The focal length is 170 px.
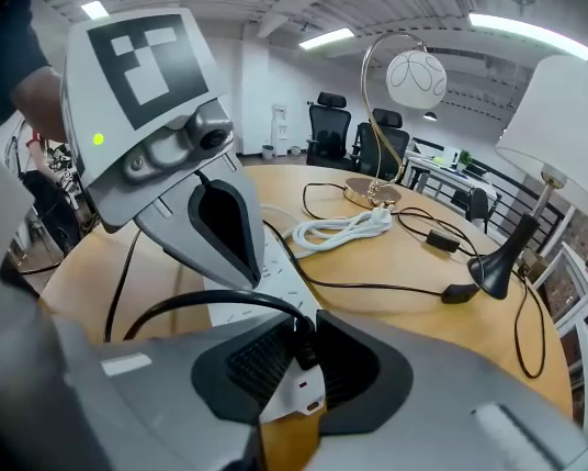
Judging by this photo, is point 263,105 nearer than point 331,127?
No

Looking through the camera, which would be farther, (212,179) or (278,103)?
(278,103)

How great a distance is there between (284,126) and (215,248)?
4203mm

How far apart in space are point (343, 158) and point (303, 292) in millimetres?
1988

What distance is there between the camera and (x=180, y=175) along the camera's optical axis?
9.1cm

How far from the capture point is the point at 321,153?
1739 mm

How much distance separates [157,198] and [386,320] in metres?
0.22

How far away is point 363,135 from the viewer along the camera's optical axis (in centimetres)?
136.6

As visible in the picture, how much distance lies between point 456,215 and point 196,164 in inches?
24.04

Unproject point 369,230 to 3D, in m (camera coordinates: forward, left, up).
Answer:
(0.250, -0.121, 0.009)

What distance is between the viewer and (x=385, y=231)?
0.28 metres

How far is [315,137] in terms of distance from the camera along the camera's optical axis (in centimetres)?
166.1

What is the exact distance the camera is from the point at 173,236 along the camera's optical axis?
3.47 inches

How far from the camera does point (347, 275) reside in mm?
199

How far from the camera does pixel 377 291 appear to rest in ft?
0.59

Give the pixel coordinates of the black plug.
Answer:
(306, 344)

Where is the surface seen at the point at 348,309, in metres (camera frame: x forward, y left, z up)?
(0.162, -0.057, -0.079)

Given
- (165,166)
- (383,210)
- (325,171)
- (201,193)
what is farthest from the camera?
(325,171)
